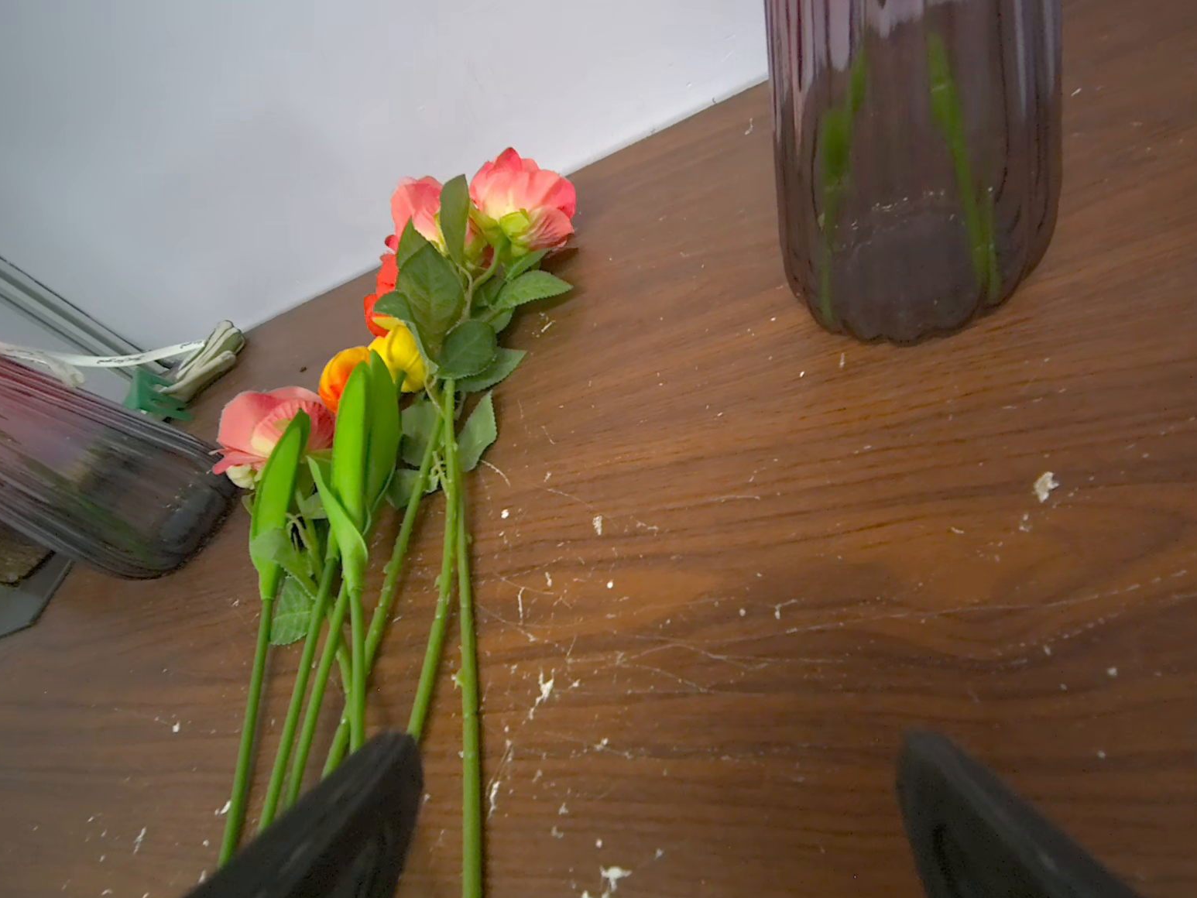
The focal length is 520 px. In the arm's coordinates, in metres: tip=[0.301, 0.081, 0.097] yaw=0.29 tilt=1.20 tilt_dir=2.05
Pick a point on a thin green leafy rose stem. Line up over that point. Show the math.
Thin green leafy rose stem: at (263, 633)
Going straight down, the gripper lands at: (754, 827)
Gap right in the image ≈ -0.262 m
Gap up in the image ≈ 0.096 m
Image right, in the arm's axes = (cos(yaw), sin(yaw)) = (cos(0.29), sin(0.29)) = (0.958, 0.286)
Image up, in the arm's axes = (-sin(yaw), cos(yaw)) = (-0.286, 0.958)
Move = gap right × image right + gap up × image up = -0.262 × (0.958, 0.286) + 0.096 × (-0.286, 0.958) = (-0.278, 0.017) m
Target = tip + move = (0.301, 0.081) + (-0.278, 0.017) = (0.023, 0.098) m
Distance to move = √((-0.278)² + 0.017²) = 0.279 m
Already lined up (within 0.02 m)? 0.279 ≥ 0.02, so no
